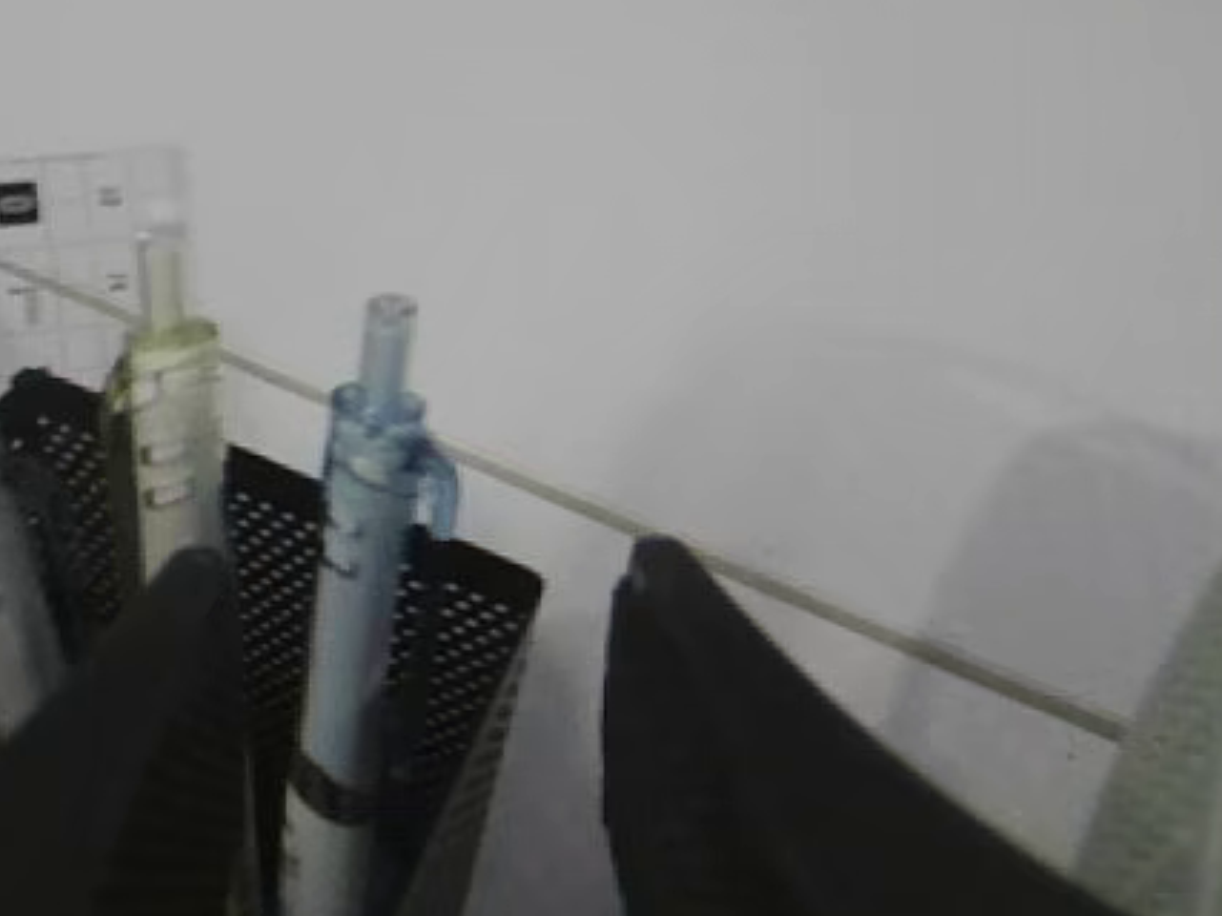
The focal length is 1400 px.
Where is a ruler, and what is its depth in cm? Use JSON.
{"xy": [21, 230], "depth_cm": 16.1}
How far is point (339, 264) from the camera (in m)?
0.347
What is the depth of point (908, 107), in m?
0.405
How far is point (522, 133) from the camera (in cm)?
38.7
